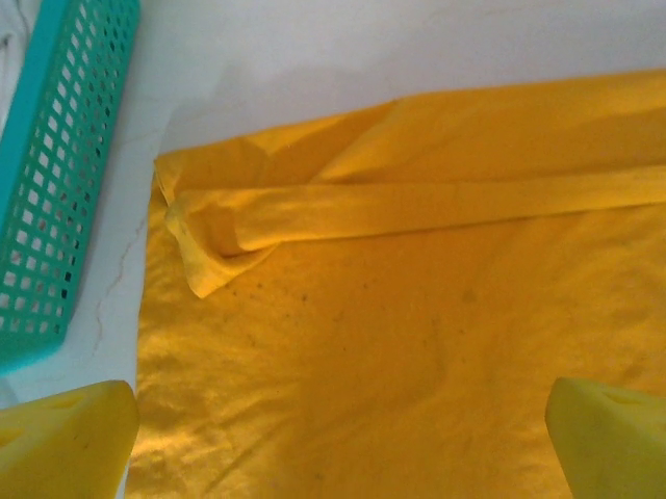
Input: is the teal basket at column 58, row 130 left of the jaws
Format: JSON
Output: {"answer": true}
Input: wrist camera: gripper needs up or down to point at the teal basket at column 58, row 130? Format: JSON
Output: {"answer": "up"}
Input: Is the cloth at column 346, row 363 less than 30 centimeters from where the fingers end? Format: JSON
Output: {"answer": true}
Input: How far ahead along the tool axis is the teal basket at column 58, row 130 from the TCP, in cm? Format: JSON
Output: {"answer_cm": 15.8}
